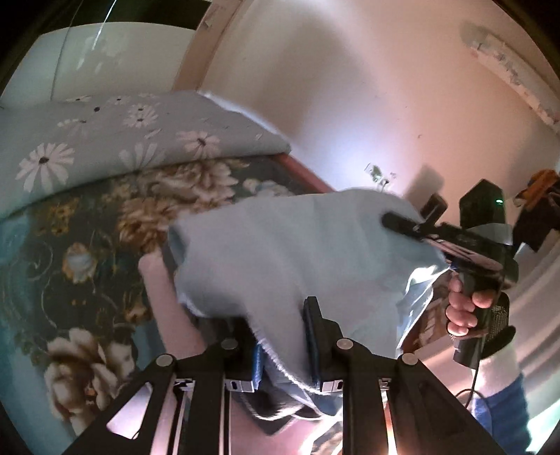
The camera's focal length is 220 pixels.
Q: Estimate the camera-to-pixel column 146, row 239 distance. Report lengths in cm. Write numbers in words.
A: Thirty-one centimetres.
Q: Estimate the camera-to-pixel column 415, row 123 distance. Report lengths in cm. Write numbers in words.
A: One hundred twenty centimetres.
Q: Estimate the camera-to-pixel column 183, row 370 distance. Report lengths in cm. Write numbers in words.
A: Six centimetres.
